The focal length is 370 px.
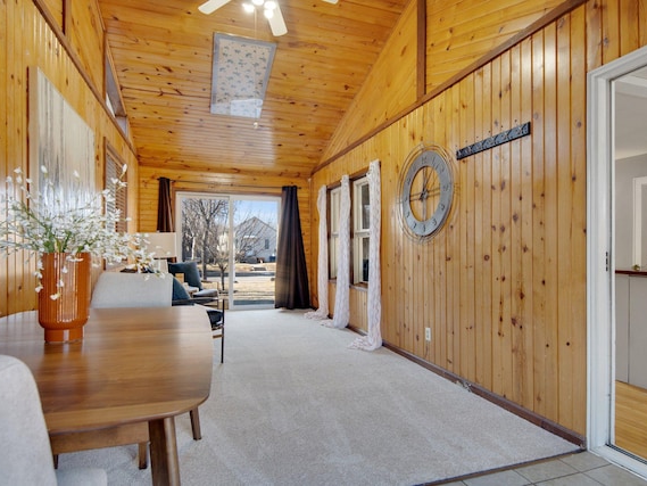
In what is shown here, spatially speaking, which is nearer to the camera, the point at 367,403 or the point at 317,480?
the point at 317,480

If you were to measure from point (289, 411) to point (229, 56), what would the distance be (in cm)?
375

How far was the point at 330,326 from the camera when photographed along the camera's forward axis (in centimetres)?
505

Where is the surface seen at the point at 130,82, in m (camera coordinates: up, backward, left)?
(1.90, -4.41, 2.30)

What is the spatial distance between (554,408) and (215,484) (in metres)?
1.90

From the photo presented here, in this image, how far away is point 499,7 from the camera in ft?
8.67

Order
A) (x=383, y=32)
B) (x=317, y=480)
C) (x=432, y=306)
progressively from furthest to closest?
(x=383, y=32)
(x=432, y=306)
(x=317, y=480)

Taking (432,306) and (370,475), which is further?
(432,306)

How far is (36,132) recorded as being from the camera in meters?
2.02

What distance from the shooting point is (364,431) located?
2.19 metres

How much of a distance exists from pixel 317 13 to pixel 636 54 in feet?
9.76

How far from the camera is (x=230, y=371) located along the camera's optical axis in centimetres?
320

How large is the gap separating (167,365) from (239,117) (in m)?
4.66

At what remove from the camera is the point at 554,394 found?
2.20 meters

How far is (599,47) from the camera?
1.96m

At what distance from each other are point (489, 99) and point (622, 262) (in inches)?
152

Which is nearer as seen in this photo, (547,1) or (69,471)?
(69,471)

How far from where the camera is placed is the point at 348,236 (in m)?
4.98

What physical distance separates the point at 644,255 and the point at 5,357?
6.33 m

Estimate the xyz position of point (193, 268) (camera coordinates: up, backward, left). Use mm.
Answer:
(-361, -5370, 1872)

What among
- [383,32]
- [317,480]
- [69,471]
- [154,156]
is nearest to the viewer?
[69,471]

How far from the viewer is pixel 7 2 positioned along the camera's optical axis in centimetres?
174

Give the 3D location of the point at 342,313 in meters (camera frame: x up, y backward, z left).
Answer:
(-0.94, -4.99, -0.25)
